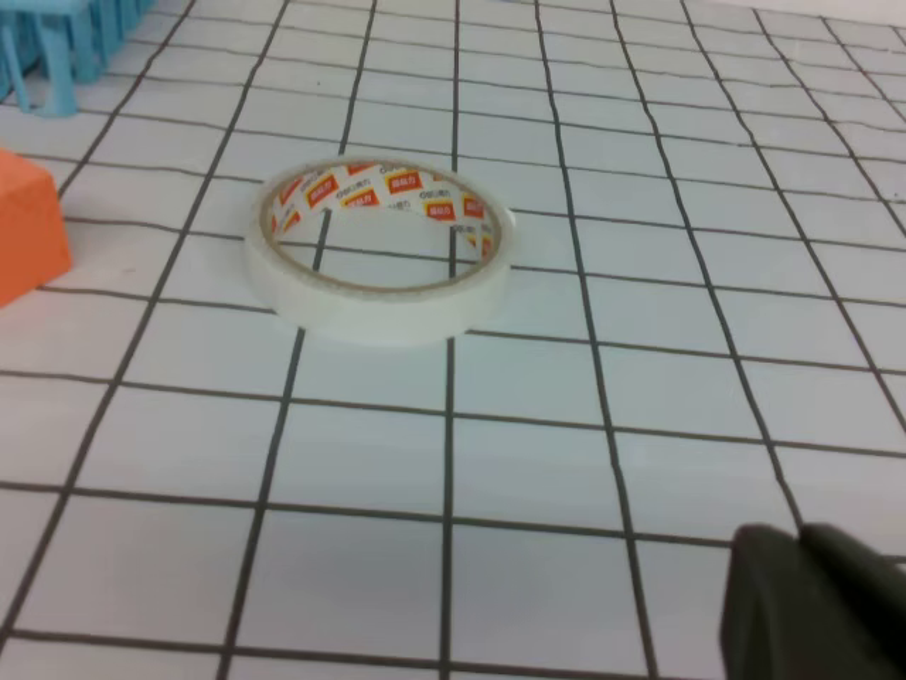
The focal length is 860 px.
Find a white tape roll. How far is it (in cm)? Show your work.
Location: (350, 312)
Endpoints: (252, 222), (505, 280)
Apparent size = √((505 - 252)² + (280 - 222)²) = 260 px
True size ≈ 8.3 cm
Distance = focal length × true size / apparent size = 860 × 8.3 / 260 = 27.5 cm
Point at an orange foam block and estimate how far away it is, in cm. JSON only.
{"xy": [36, 258], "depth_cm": 26.1}
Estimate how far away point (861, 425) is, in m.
0.27
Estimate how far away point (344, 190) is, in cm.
31.4
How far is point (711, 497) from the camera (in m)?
0.24
